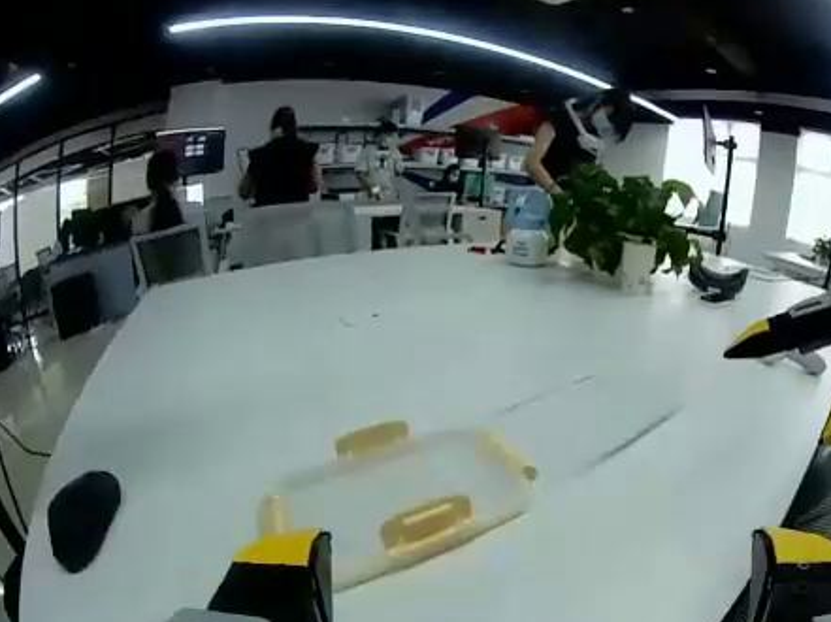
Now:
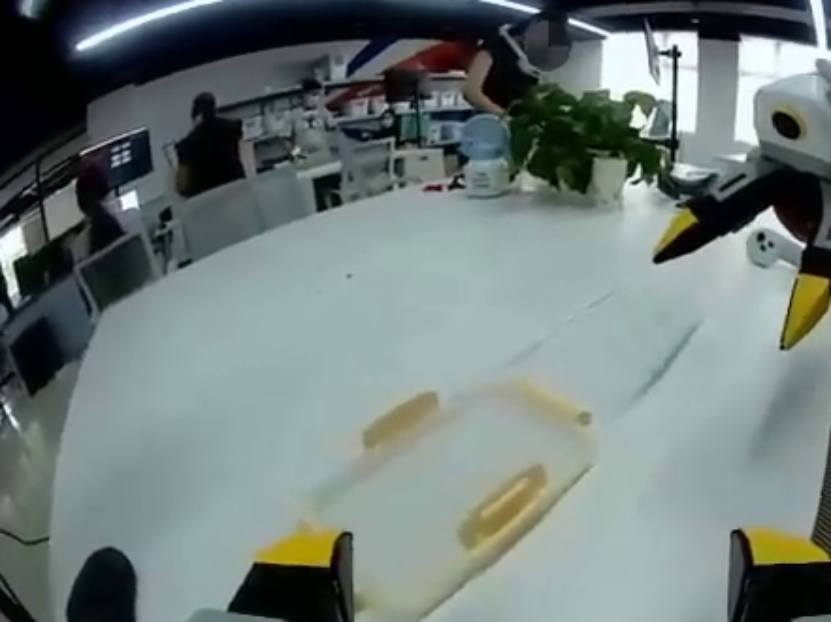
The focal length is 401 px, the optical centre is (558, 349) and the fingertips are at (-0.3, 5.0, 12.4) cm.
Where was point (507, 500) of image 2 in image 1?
[429, 516]
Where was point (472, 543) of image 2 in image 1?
[392, 543]
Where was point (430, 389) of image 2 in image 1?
[403, 419]
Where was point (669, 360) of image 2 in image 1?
[633, 440]
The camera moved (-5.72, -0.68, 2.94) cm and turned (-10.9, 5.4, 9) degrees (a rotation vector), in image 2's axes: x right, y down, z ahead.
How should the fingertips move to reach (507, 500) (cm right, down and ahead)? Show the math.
In image 1: (429, 516)
Lens distortion: too large to triangulate
Depth by eye ≈ 18.7 cm
Right of the camera ≈ -2.5 cm
Down from the camera ≈ 7.4 cm
From the fingertips = (right, down, depth) - fingertips = (-2.5, 7.4, 18.7) - (-0.3, 5.0, 12.4) = (-2.2, 2.4, 6.3) cm
Between the fingers? no
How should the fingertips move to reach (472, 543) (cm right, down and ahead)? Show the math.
In image 1: (392, 543)
Lens distortion: too large to triangulate
Depth by eye ≈ 17.7 cm
Right of the camera ≈ -4.3 cm
Down from the camera ≈ 9.5 cm
From the fingertips = (right, down, depth) - fingertips = (-4.3, 9.5, 17.7) - (-0.3, 5.0, 12.4) = (-4.0, 4.5, 5.3) cm
Between the fingers? no
